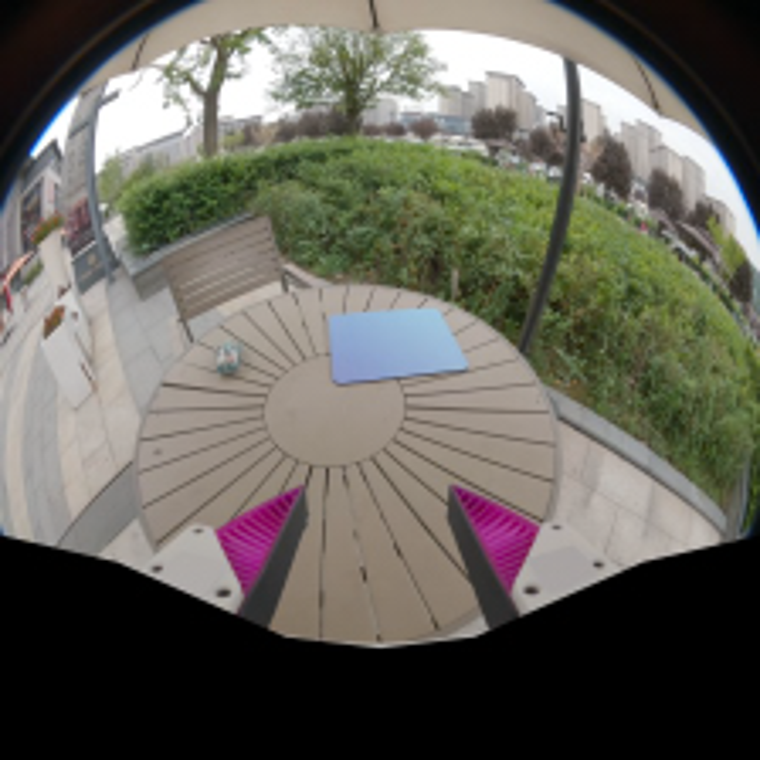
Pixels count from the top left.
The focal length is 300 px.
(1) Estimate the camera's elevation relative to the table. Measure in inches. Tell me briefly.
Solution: The camera is at 16 inches.
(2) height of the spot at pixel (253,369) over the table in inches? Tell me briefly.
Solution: It's 0 inches up.
